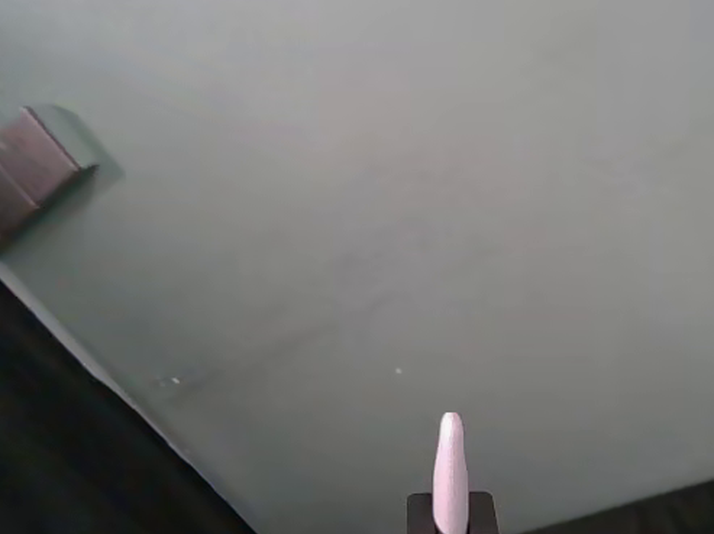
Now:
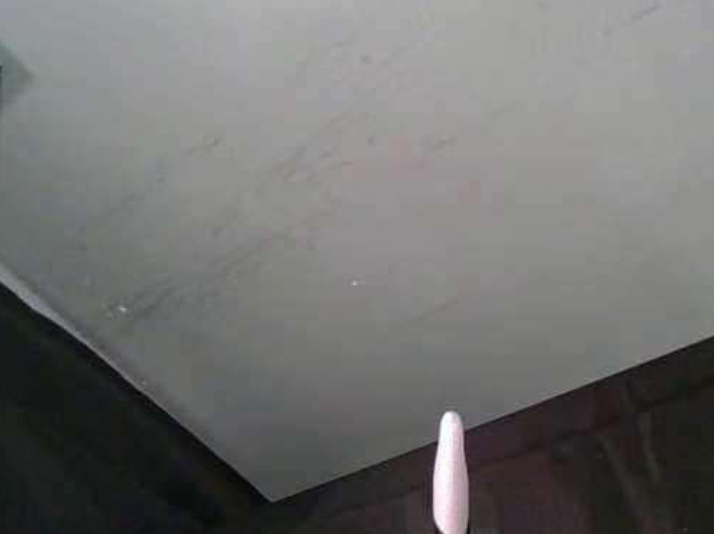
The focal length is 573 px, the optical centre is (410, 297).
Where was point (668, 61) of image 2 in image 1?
[707, 185]
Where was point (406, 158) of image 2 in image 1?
[455, 259]
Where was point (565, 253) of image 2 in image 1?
[604, 355]
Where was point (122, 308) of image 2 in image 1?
[175, 380]
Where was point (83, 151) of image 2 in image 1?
[157, 237]
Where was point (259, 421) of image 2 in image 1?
[295, 497]
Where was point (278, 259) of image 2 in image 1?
[328, 344]
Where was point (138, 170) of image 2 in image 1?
[205, 256]
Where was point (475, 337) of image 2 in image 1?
[513, 429]
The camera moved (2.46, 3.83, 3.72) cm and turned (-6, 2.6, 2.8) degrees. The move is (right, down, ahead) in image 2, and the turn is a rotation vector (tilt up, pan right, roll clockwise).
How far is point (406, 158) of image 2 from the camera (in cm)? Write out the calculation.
Same point in image 1: (455, 259)
Lens distortion: small
With the camera's turn undone = (455, 259) rotated by (6, -2.6, -2.8) degrees = (426, 197)
Shift in y = 197 - 158 = 39 px
Pixels from centre = 197 - 297 = -100 px
Depth = (focal length × move down - pixels from centre × move ahead) / shift = (573 × 3.83 - (-100) × 3.72) / 39 = (2194.59 - (-372)) / 39 = 2566.59 / 39 = 65.8 cm
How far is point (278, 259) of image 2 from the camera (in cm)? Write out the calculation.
Same point in image 1: (328, 344)
Lens distortion: small
With the camera's turn undone = (328, 344) rotated by (6, -2.6, -2.8) degrees = (303, 289)
Shift in y = 289 - 259 = 30 px
Pixels from centre = 289 - 297 = -8 px
Depth = (focal length × move down - pixels from centre × move ahead) / shift = (573 × 3.83 - (-8) × 3.72) / 30 = (2194.59 - (-29.76)) / 30 = 2224.35 / 30 = 74.1 cm
